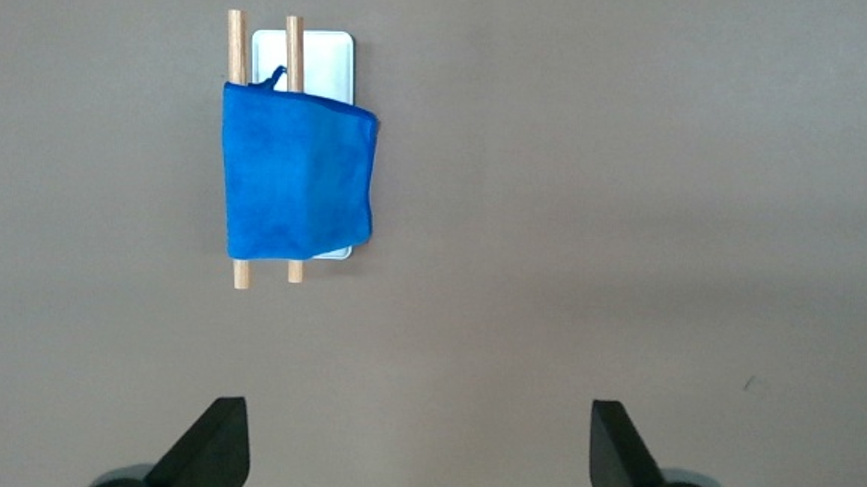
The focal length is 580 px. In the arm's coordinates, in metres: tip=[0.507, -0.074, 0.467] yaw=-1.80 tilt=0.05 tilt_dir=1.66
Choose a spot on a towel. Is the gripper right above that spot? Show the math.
Towel: at (298, 149)
Going straight down, the gripper lands at: (467, 227)
Error right in the image ≈ -0.147 m
Error up in the image ≈ 0.087 m
Image right, in the arm's axes = (cos(yaw), sin(yaw)) = (cos(-1.80), sin(-1.80)) = (-0.227, -0.974)
Image up, in the arm's axes = (-sin(yaw), cos(yaw)) = (0.974, -0.227)
Move = error right * image right + error up * image up = -0.147 * (-0.227, -0.974) + 0.087 * (0.974, -0.227) = (0.118, 0.123) m
Goal = tip + move = (0.507, -0.074) + (0.118, 0.123) = (0.625, 0.049) m
Distance to move = sqrt(0.118^2 + 0.123^2) = 0.170 m
Lined up (within 0.02 m)? 0.170 >= 0.02, so no
